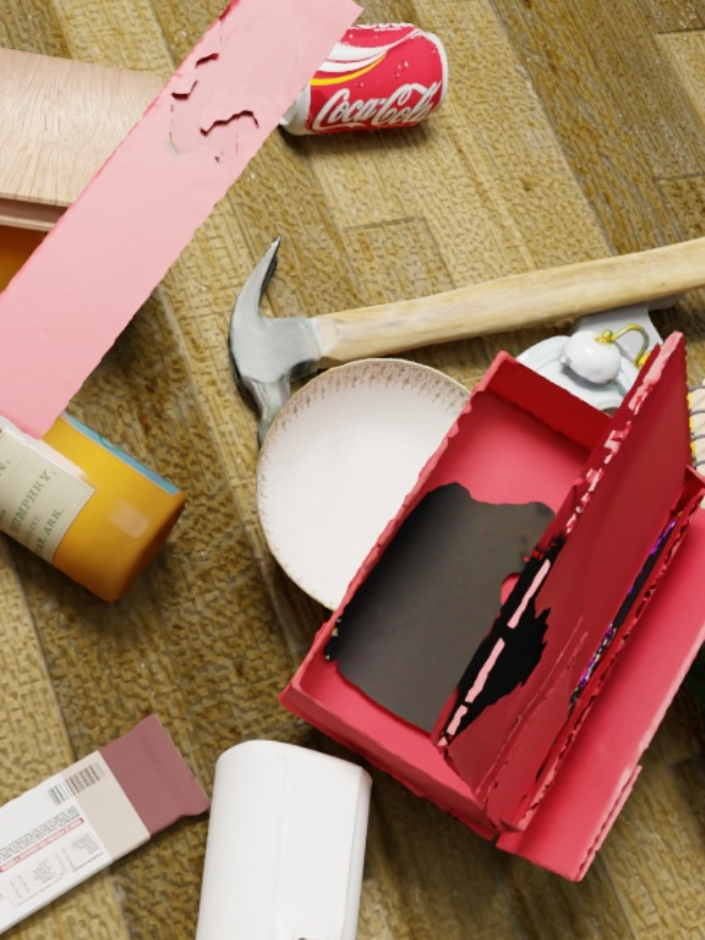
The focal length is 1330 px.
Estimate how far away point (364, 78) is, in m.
0.814
